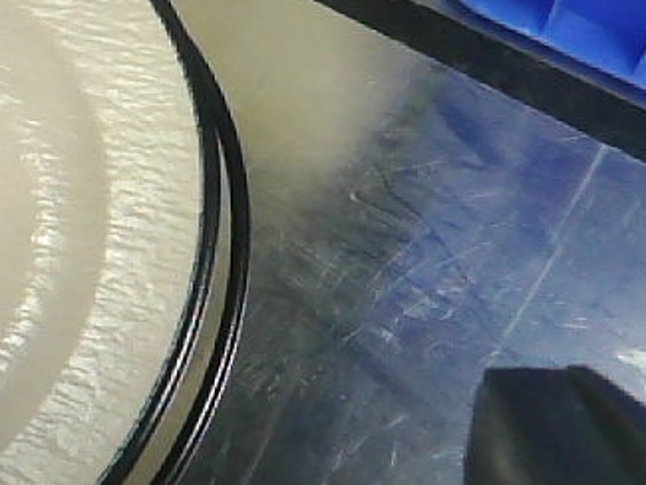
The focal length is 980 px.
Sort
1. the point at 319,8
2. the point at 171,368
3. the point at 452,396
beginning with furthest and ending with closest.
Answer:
the point at 319,8, the point at 452,396, the point at 171,368

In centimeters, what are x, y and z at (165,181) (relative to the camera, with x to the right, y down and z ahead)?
(-3.9, -1.5, 24.1)

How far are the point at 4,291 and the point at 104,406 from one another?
44 millimetres

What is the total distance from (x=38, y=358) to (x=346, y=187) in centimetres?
11.2

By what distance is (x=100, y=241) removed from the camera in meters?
0.244

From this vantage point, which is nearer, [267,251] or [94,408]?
[94,408]

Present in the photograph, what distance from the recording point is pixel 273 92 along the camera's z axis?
317mm

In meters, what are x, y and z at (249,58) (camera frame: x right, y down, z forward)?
(-0.024, -0.061, 0.321)

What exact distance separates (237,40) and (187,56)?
3.16 inches

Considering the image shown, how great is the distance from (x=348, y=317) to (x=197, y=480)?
2.49 inches

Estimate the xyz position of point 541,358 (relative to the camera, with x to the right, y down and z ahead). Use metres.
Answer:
(0.061, 0.032, 0.285)

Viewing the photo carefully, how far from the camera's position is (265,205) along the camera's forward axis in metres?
0.303

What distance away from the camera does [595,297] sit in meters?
0.293

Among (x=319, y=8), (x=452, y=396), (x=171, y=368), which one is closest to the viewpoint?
(x=171, y=368)

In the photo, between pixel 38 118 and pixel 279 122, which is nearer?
pixel 38 118

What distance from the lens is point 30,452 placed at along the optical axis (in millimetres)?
229

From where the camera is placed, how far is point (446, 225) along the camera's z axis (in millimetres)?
300

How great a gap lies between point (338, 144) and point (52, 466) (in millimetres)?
136

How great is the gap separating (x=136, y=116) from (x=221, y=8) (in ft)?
0.310

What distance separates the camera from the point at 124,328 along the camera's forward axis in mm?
234

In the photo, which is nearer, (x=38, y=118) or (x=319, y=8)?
(x=38, y=118)

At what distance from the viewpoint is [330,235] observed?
0.300 meters

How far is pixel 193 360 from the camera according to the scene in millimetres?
236
